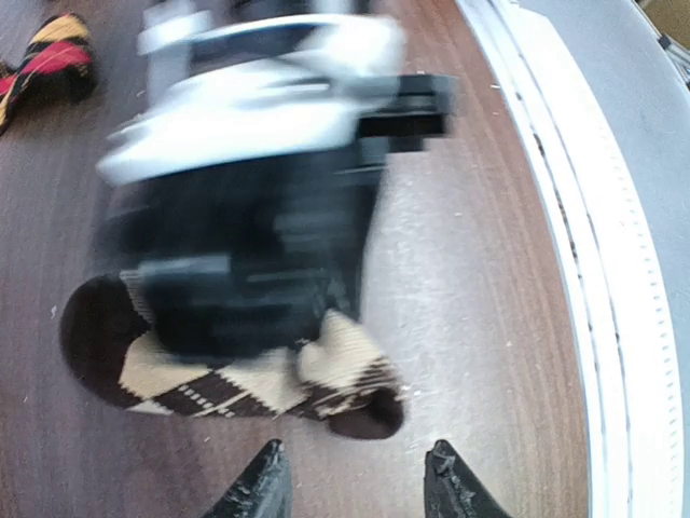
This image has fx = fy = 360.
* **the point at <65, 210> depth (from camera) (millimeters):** 170
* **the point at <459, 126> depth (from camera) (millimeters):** 239
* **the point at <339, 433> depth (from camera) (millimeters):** 162
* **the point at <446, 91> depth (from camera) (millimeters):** 101
